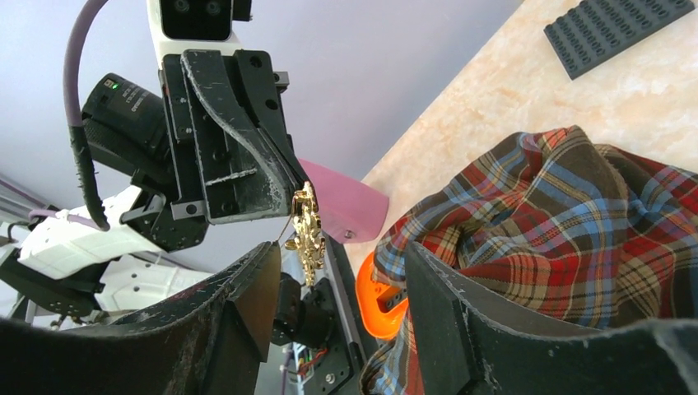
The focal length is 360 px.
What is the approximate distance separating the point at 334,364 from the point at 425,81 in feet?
1.82

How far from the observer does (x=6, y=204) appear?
2.073 ft

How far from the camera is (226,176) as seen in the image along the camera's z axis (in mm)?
206

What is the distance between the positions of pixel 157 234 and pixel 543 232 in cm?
31.8

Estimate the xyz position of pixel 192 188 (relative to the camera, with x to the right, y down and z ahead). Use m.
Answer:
(-0.095, -0.007, 0.214)

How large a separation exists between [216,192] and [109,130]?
111 millimetres

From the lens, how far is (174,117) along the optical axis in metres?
0.20

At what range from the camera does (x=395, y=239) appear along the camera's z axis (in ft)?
1.36

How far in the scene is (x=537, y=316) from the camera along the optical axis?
75 mm

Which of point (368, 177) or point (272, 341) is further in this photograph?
point (368, 177)

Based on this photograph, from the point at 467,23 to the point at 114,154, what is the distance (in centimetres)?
66.2

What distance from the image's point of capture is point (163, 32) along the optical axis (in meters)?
0.21

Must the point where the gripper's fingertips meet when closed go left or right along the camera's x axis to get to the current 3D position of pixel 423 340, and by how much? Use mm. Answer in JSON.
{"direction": "right", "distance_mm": 28}

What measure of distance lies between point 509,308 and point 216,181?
0.17 metres

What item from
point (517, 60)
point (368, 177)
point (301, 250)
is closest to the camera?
point (301, 250)

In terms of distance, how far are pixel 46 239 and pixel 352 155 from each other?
21.14 inches

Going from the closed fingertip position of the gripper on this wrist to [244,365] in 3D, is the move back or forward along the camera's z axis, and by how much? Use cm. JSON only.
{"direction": "back", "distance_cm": 5.1}

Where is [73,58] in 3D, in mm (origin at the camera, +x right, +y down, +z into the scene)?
(-158, -81, 202)

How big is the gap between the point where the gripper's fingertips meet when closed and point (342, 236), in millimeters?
487

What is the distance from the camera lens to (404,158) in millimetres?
662

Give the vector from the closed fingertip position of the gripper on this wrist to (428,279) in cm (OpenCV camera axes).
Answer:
(2.8, 0.3, -4.2)

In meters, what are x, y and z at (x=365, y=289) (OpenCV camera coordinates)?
(0.024, 0.131, 0.521)

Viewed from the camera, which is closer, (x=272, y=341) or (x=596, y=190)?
(x=596, y=190)

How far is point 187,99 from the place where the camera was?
206mm

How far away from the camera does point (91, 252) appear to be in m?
0.38

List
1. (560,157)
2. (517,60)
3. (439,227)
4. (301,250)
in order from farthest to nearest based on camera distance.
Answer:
(517,60) > (439,227) > (560,157) > (301,250)

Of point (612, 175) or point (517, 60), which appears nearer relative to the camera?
point (612, 175)
